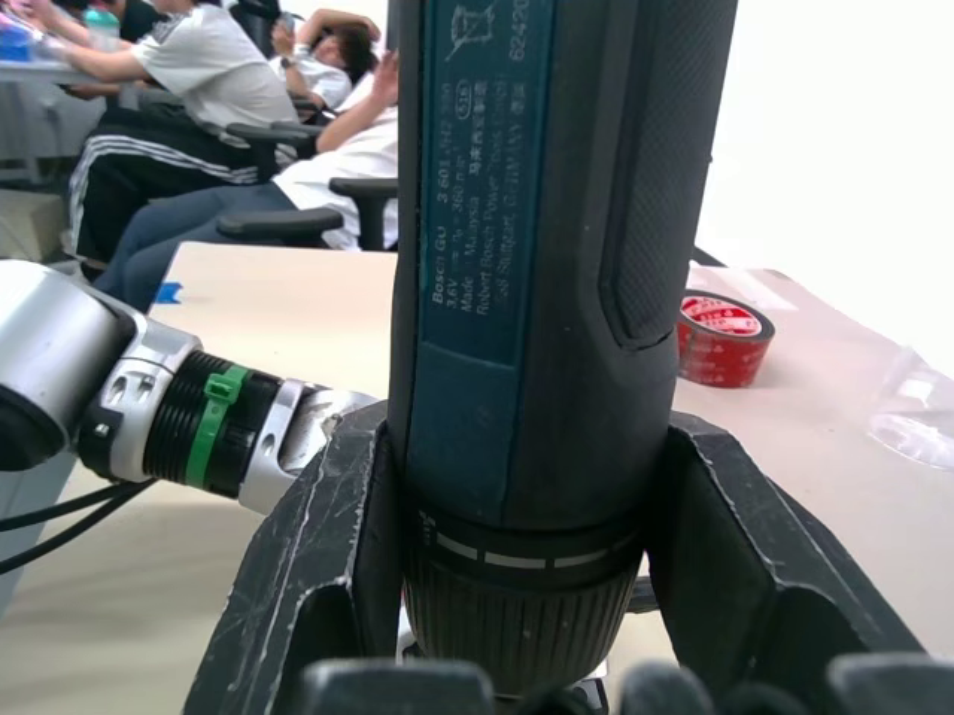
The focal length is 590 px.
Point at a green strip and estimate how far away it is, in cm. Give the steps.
Position in the image: (224, 388)
Opposite edges: (187, 483), (231, 367)
Span in the image = sqrt((231 - 187)^2 + (483 - 367)^2) = 124 px
True span ≈ 5.2 cm
Distance from the camera = focal length * true span / span in the image = 590 * 5.2 / 124 = 24.7 cm
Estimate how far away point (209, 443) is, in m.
0.24
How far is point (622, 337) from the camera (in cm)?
6.3
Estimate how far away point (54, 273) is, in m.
0.23
